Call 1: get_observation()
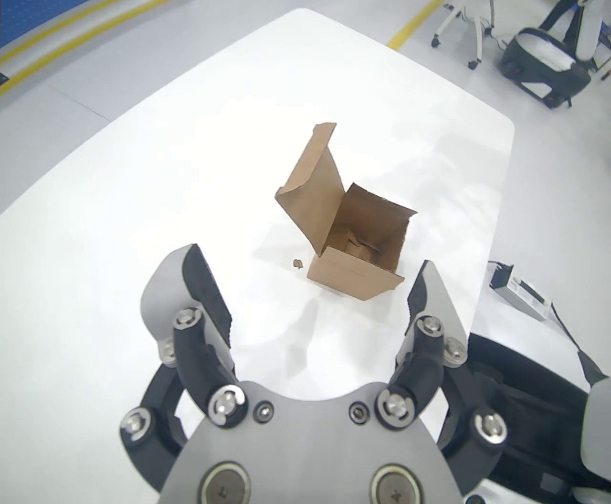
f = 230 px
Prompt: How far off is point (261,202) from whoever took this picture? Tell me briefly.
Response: The z-distance from the camera to point (261,202) is 315 mm.

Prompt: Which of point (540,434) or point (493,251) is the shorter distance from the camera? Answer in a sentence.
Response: Out of point (540,434) and point (493,251), closest to the camera is point (540,434).

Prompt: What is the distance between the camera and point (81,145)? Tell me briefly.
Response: Point (81,145) lies at roughly 290 mm from the camera.

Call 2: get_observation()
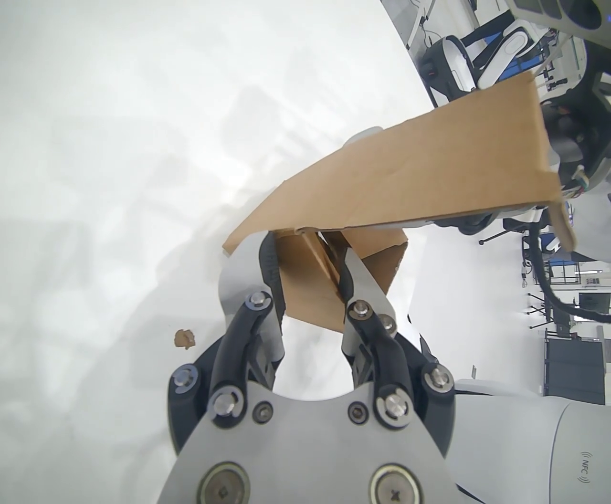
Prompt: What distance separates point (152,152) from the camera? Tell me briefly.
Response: The distance between the lens and point (152,152) is 141 mm.

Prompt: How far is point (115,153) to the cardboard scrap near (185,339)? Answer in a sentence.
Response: The Euclidean distance from point (115,153) to the cardboard scrap near (185,339) measures 121 mm.

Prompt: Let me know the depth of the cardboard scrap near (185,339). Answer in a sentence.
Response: The camera depth at the cardboard scrap near (185,339) is 143 mm.

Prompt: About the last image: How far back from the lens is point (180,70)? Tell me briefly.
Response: The range from the camera to point (180,70) is 155 mm.

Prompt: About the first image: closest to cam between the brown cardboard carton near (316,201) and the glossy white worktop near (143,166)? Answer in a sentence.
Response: Comparing the brown cardboard carton near (316,201) and the glossy white worktop near (143,166), the smaller distance from the camera belongs to the brown cardboard carton.

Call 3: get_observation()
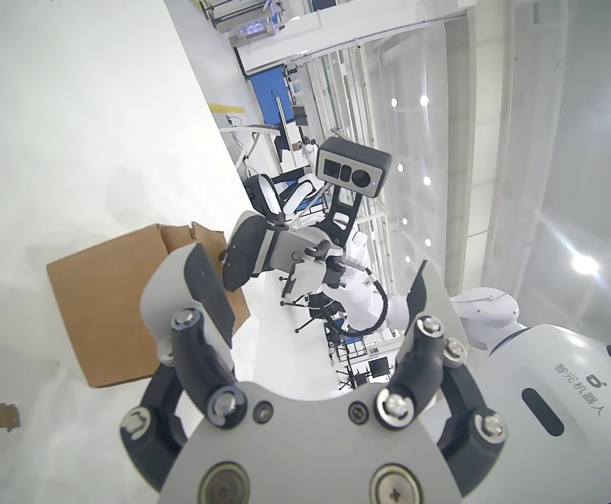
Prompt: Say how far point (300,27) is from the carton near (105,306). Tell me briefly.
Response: Point (300,27) and the carton near (105,306) are 5564 mm apart.

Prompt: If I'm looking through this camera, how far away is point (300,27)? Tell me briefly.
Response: Point (300,27) lies at roughly 3901 mm from the camera.

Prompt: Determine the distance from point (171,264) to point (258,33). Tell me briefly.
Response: The estimated distance from point (258,33) to point (171,264) is 5751 mm.

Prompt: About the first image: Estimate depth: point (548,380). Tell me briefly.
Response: The camera sees point (548,380) at a depth of 555 mm.

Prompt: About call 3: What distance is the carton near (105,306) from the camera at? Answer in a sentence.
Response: The camera's distance to the carton near (105,306) comes out to 130 mm.

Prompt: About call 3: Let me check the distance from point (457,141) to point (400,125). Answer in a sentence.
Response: The real-world distance between point (457,141) and point (400,125) is approximately 1638 mm.

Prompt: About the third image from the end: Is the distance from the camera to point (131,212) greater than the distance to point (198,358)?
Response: Yes

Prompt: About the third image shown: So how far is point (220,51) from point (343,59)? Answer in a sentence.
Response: A string stretched from point (220,51) to point (343,59) would measure 2953 mm.

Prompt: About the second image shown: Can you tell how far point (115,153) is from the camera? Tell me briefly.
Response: Looking through the camera, point (115,153) is about 128 mm away.

